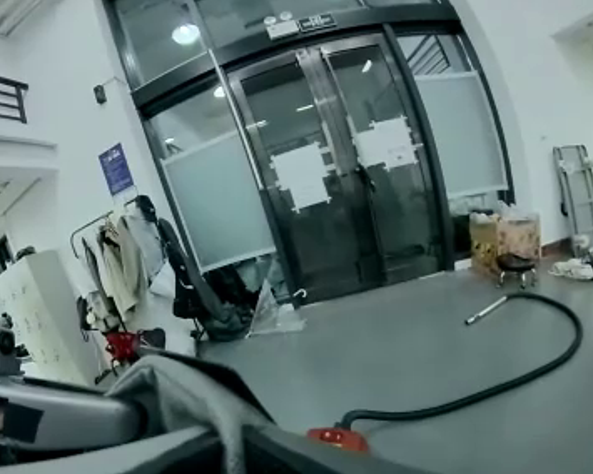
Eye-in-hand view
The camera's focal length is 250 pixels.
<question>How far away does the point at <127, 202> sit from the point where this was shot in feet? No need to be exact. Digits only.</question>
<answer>6</answer>
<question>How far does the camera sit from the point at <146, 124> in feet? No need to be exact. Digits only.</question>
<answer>8</answer>
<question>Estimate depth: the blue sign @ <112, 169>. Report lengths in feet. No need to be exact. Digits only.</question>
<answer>7</answer>
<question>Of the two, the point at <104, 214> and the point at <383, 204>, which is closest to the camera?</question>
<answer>point at <104, 214></answer>
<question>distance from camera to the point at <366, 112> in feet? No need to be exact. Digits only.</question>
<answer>8</answer>
